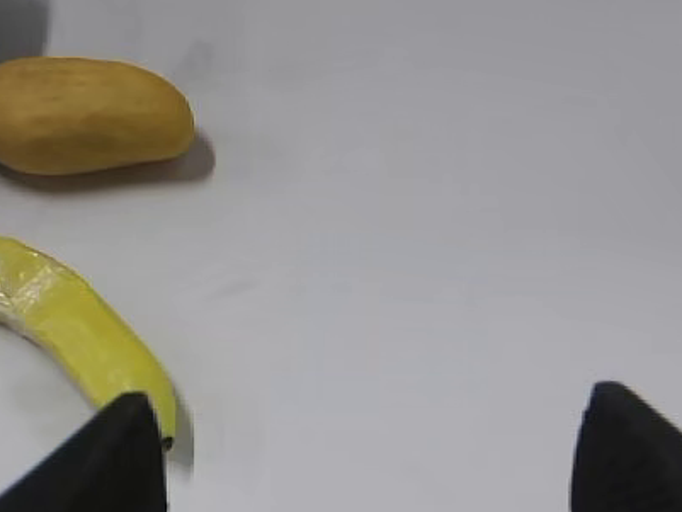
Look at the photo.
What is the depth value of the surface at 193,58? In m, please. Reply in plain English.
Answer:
I'd say 0.52 meters.
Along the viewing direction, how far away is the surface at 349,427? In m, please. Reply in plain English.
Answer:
Close to 0.36 meters.
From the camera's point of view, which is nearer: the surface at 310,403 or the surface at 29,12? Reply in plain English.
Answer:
It's the surface at 310,403.
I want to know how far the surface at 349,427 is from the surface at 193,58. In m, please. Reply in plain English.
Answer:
Close to 0.27 meters.
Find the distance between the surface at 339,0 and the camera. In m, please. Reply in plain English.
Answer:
It's 0.55 meters away.
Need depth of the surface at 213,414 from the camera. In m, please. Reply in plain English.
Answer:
About 0.36 meters from the camera.
